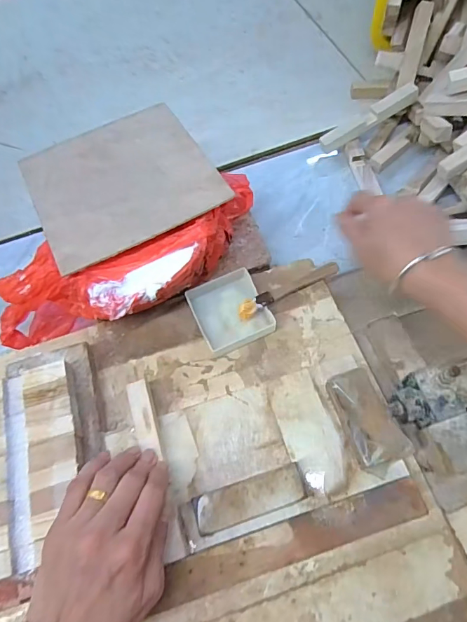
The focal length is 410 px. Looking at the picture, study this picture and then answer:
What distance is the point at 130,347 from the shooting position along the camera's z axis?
1.378 feet

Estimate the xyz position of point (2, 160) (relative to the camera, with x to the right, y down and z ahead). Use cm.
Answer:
(-33.8, -22.0, 59.9)

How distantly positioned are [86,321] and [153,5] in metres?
0.623

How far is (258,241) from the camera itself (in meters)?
0.474

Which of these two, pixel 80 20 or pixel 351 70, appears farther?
pixel 80 20

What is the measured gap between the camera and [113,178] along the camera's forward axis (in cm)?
43.8

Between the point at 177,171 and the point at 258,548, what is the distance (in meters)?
0.363

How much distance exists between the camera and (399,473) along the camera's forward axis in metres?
0.349

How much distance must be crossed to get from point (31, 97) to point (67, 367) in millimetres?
534

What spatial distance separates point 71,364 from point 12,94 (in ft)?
1.796

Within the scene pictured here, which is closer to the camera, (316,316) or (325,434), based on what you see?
(325,434)

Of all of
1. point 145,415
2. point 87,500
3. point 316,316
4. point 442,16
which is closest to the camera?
point 87,500

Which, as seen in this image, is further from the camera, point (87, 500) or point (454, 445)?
point (454, 445)

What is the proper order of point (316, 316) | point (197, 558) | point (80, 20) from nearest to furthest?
point (197, 558) → point (316, 316) → point (80, 20)

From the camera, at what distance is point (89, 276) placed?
1.260ft

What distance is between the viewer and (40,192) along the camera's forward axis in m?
0.422

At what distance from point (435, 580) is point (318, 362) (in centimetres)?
19.5

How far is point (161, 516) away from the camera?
0.992 feet

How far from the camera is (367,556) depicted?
32.8 cm

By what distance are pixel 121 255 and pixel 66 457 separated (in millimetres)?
187

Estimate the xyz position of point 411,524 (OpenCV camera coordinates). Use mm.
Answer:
(146, 176, 336)

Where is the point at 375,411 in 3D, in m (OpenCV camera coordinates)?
(0.122, 0.087, 0.351)

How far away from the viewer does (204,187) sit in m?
0.420
